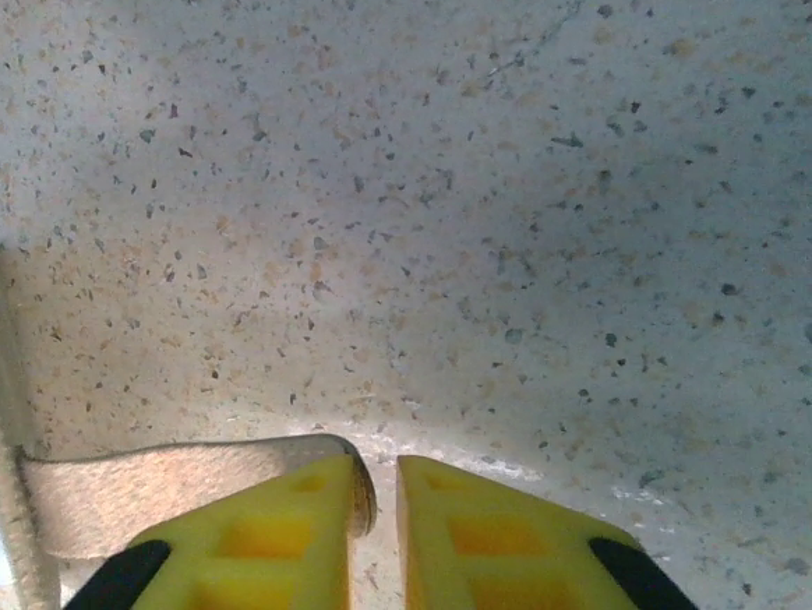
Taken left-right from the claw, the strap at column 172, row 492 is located 2 inches to the left.
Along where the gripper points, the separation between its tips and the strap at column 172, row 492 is 1 inch.
